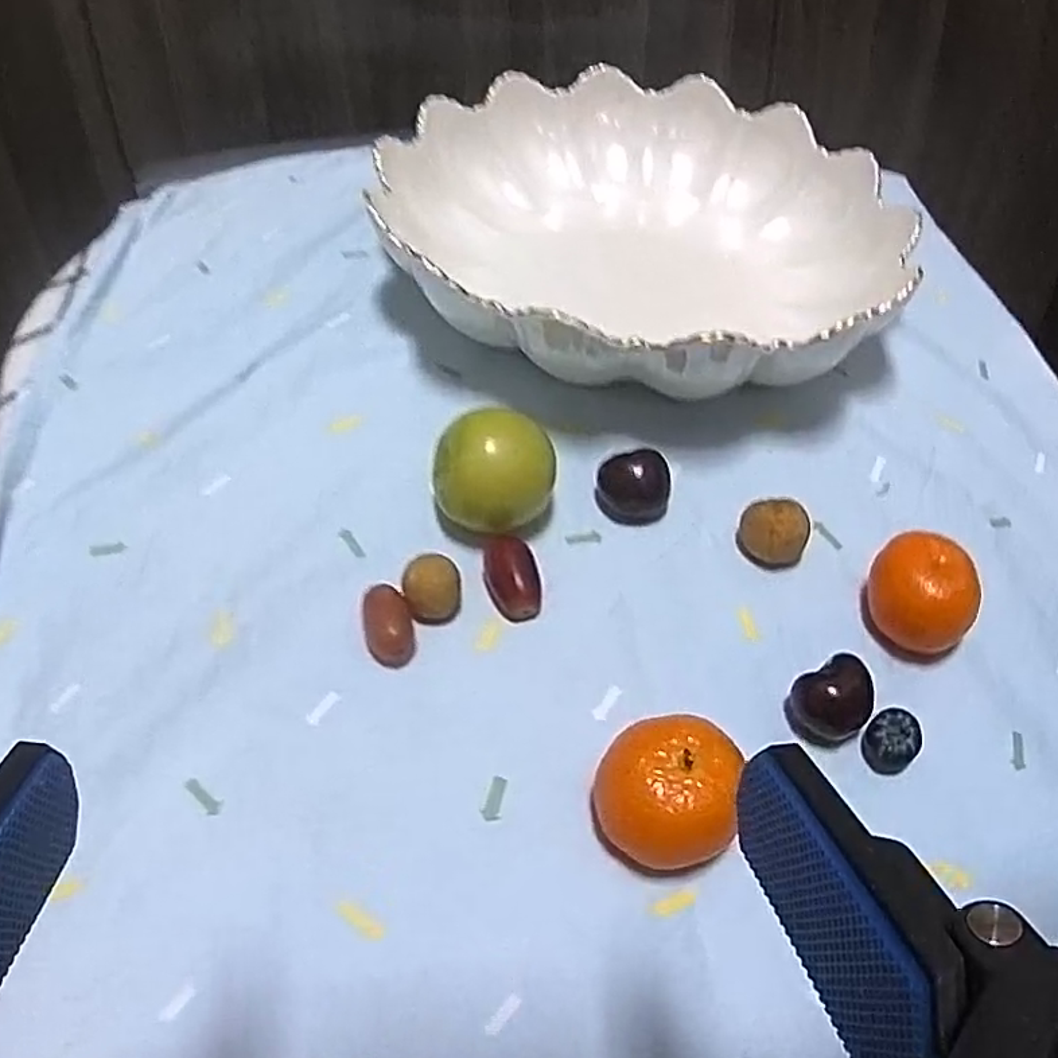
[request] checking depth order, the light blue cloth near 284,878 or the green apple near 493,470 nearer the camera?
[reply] the light blue cloth
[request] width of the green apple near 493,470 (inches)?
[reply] 1.8 in
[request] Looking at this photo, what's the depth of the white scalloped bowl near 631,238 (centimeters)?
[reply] 45.5 cm
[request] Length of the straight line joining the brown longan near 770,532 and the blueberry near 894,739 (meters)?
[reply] 0.093 m
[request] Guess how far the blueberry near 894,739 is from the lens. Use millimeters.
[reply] 237 mm
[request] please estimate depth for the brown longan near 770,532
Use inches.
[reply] 11.6 in
